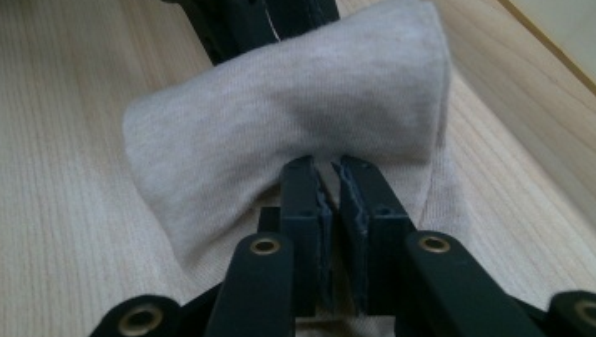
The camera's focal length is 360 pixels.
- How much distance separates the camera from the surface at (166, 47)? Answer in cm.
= 15.2
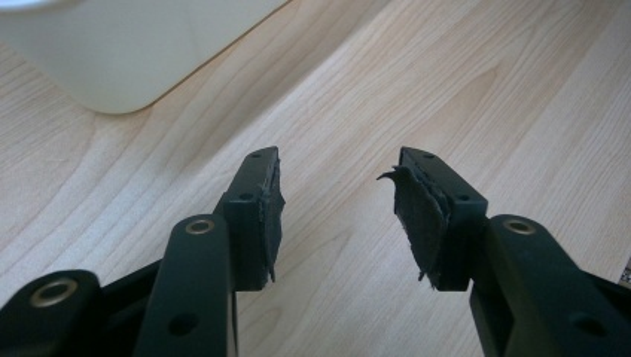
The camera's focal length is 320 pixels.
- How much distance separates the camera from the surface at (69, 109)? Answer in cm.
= 15.9
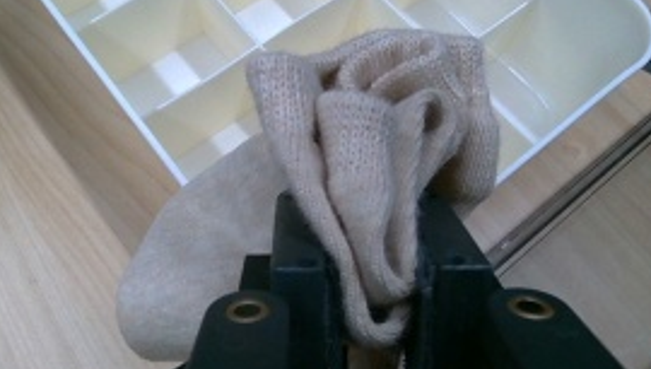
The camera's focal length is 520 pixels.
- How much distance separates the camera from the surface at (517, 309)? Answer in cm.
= 7.0
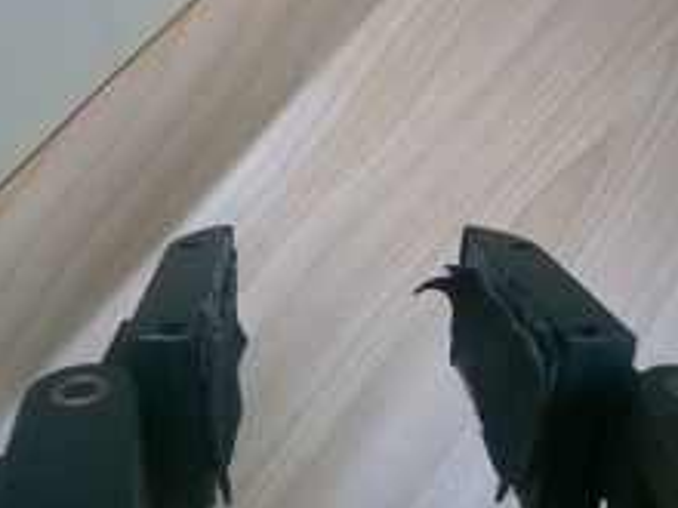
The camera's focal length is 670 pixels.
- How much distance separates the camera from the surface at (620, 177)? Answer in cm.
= 20.2
